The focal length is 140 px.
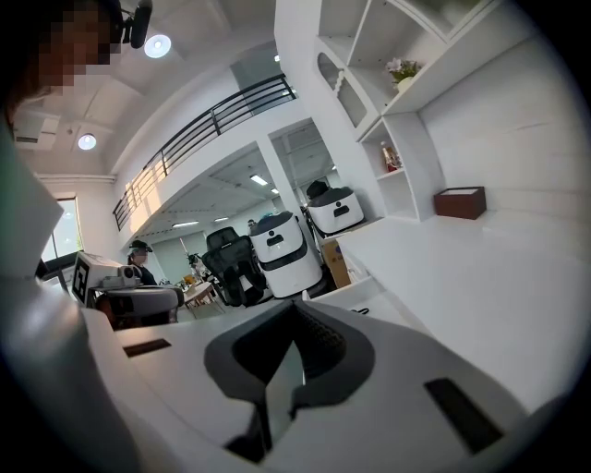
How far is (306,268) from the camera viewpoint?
4.562 ft

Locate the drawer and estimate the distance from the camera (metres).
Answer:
(355,294), 0.442 metres

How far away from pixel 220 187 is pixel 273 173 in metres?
1.89

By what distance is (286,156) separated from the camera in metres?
3.41

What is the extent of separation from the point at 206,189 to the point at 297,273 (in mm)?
3318

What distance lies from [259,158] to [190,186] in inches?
65.23

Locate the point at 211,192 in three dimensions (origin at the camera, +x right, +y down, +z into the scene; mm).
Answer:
(-2329, -1124, 3429)

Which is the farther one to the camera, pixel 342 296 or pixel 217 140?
pixel 217 140

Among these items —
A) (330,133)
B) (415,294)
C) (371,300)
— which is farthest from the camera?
(330,133)

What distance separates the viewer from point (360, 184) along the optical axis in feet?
4.86

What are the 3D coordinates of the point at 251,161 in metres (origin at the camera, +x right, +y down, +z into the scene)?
(-1.044, -1.688, 2.967)

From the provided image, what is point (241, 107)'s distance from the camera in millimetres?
2048

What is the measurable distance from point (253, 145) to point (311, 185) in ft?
4.66

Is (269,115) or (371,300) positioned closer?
(371,300)

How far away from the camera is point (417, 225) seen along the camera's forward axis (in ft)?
1.64

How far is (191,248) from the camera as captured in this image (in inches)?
177.34

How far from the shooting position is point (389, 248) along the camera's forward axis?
455 mm

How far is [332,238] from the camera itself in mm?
1144
